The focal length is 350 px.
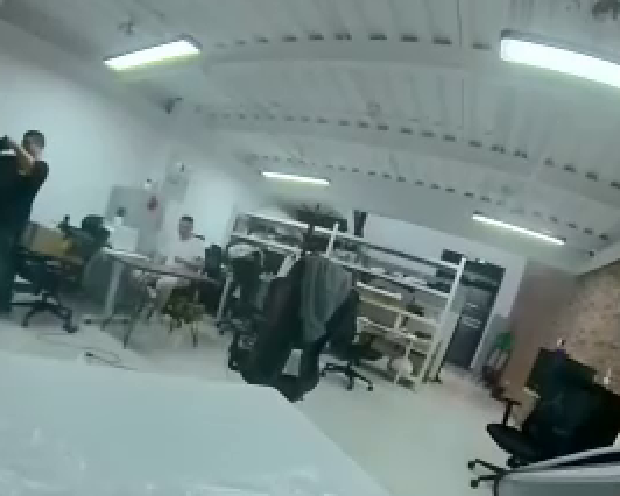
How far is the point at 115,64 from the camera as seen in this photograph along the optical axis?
9.411 ft

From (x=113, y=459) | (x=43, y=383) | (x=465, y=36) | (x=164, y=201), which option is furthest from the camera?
(x=164, y=201)

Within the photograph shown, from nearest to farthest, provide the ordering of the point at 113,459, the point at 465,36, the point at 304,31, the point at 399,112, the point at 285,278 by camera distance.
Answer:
the point at 113,459 < the point at 285,278 < the point at 465,36 < the point at 304,31 < the point at 399,112

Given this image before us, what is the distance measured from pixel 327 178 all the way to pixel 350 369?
2.86 meters

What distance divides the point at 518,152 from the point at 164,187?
4.01m

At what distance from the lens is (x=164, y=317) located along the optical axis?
12.842 feet

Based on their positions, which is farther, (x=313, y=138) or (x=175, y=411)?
(x=313, y=138)

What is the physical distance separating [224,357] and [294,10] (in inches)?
118.68

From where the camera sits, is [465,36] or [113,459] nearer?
[113,459]

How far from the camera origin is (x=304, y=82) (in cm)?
343.1

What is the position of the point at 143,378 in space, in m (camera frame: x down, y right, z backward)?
(0.249, -0.326, -0.602)

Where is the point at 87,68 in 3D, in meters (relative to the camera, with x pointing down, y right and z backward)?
(-2.075, -2.276, -3.300)

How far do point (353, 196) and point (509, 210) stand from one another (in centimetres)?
212.6

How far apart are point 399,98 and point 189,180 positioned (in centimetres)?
297.2

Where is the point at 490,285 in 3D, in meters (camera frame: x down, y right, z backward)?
(0.442, 2.573, -4.868)

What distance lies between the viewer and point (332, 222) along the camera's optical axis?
518.4 cm

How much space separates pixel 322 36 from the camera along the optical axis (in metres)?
2.67

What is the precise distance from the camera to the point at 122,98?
12.301 feet

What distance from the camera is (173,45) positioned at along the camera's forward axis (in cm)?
248.5

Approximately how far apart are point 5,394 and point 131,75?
4.15m

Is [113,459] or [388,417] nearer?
[113,459]

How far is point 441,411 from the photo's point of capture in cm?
396.0

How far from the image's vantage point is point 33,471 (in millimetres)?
255
